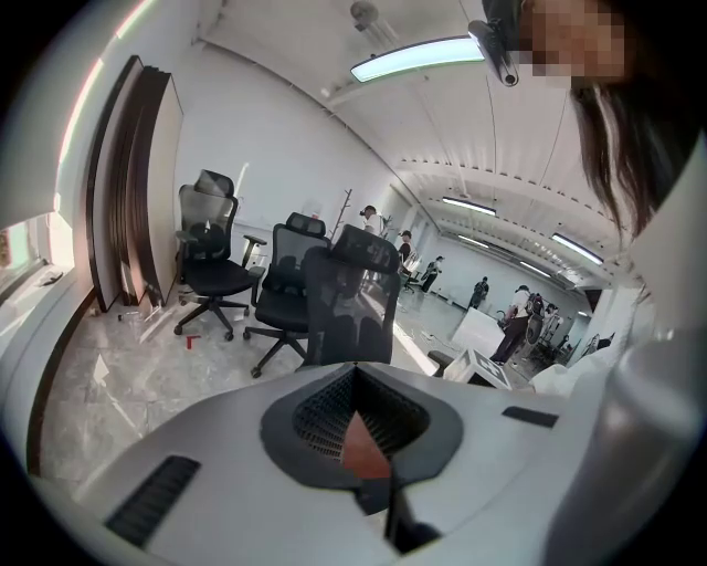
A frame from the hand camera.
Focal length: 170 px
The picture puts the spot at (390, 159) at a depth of 10 feet.
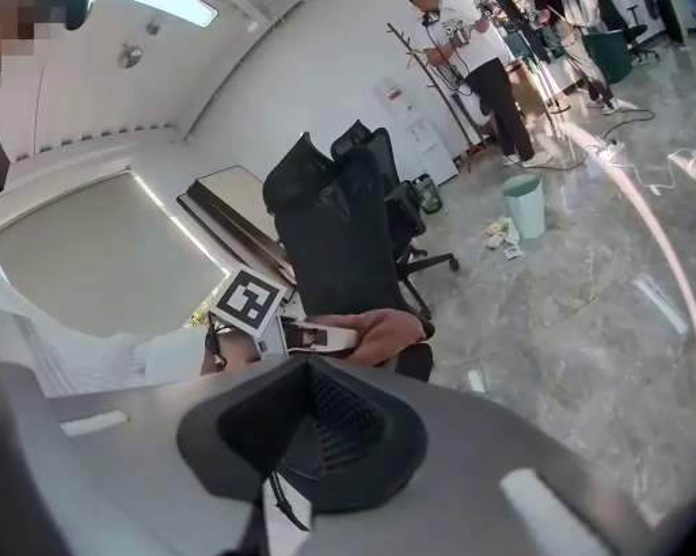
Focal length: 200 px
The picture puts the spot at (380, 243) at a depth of 2 feet.
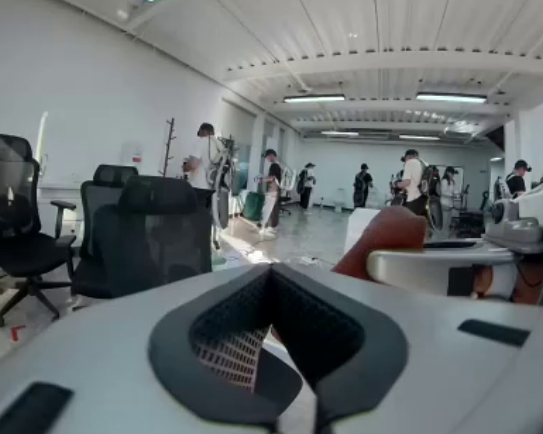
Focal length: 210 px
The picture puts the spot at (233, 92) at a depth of 13 feet.
